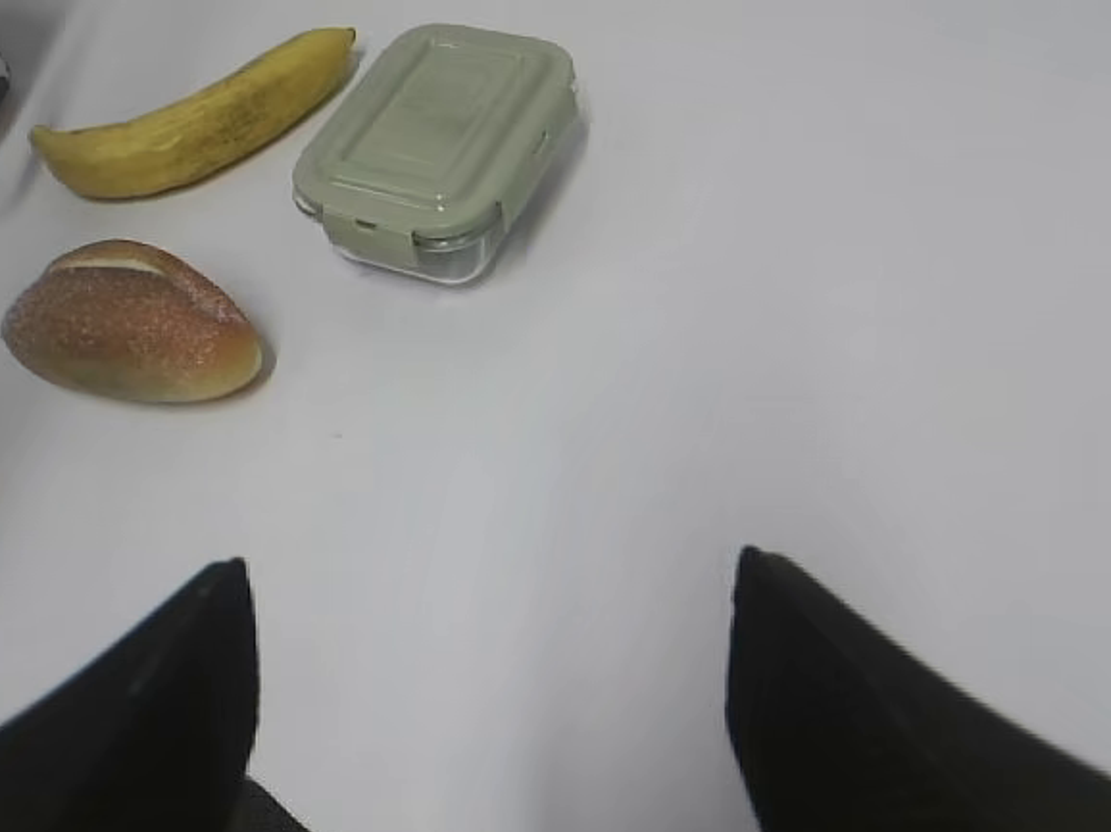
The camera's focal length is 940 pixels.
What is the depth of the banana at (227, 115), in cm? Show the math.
True size ≈ 17.7 cm
Edges: (55, 176), (353, 72)
Size in the image = √((353 − 55)² + (176 − 72)²) = 316 px
Depth = focal length × true size ÷ size in the image = 940 × 17.7 ÷ 316 = 52.7 cm
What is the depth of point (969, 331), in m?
0.412
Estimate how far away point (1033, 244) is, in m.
0.437
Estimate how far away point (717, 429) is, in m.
0.397
